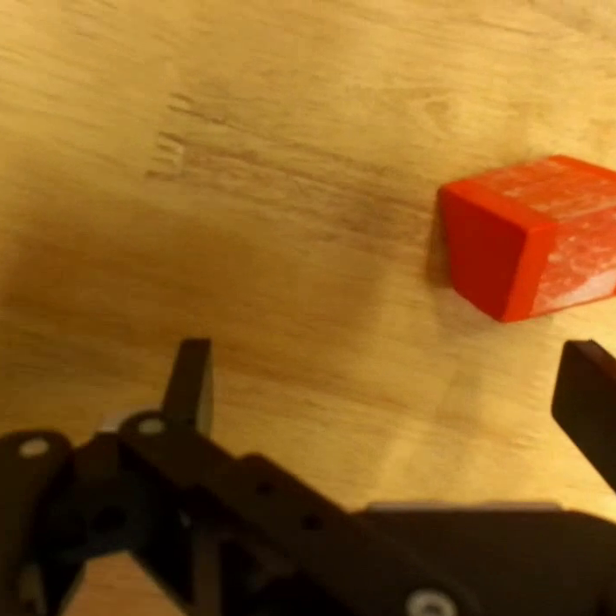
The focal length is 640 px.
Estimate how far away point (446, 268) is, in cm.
18.4
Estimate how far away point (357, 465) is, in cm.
18.8
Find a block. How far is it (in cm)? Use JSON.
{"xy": [550, 239], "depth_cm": 14.9}
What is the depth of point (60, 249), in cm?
15.8
